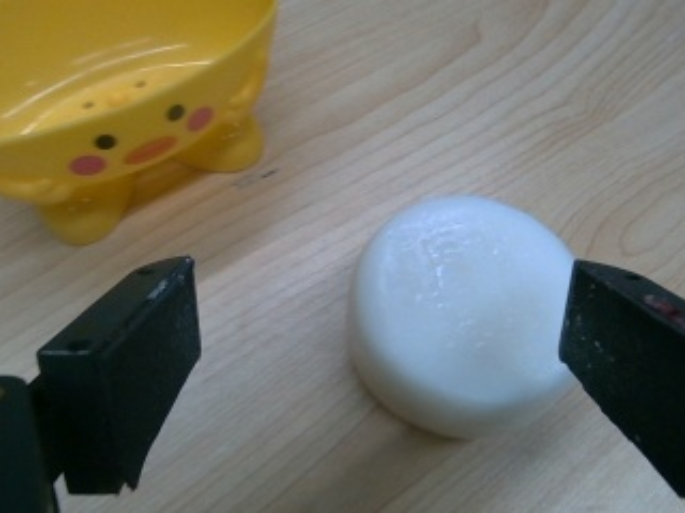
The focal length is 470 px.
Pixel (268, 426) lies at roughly 13.7 centimetres from the camera.
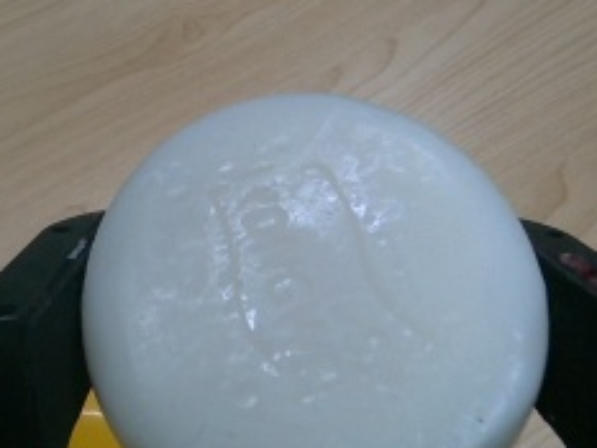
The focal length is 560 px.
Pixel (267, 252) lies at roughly 6.7 centimetres from the camera.
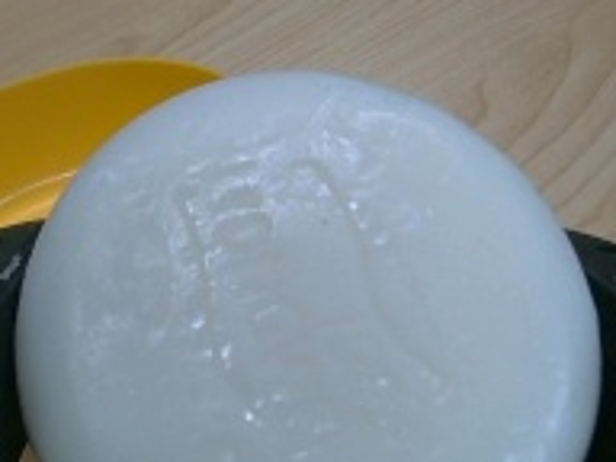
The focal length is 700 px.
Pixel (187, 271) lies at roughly 6.7 centimetres from the camera.
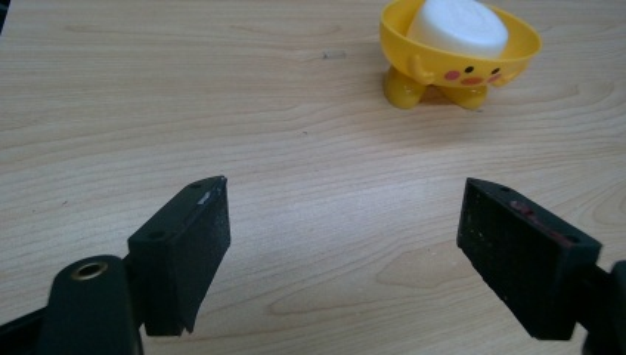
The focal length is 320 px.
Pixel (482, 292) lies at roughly 18.2 centimetres from the camera.
